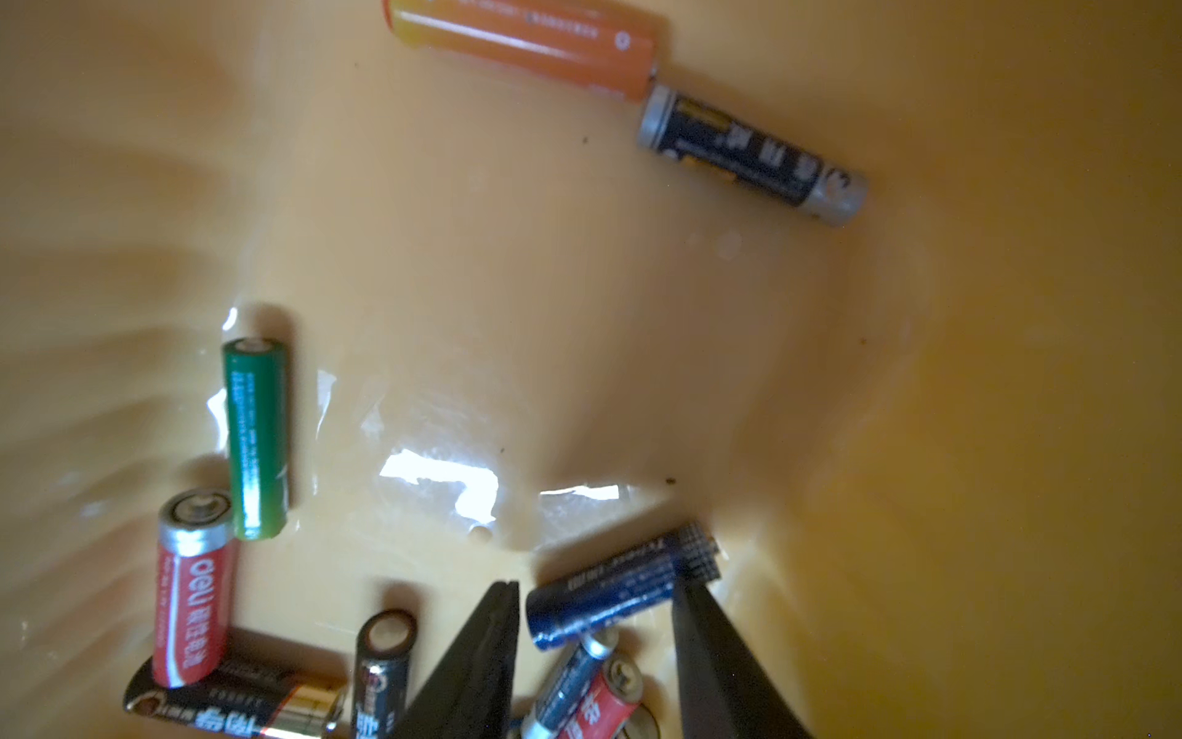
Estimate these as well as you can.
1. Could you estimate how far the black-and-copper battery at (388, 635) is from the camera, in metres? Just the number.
0.105
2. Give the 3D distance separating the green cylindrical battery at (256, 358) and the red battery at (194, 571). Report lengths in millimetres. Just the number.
51
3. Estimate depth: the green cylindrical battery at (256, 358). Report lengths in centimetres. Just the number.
8.1
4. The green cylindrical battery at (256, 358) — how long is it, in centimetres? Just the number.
4.3
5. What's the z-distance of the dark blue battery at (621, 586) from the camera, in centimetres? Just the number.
9.8
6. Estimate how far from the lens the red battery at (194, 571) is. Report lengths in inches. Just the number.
3.6
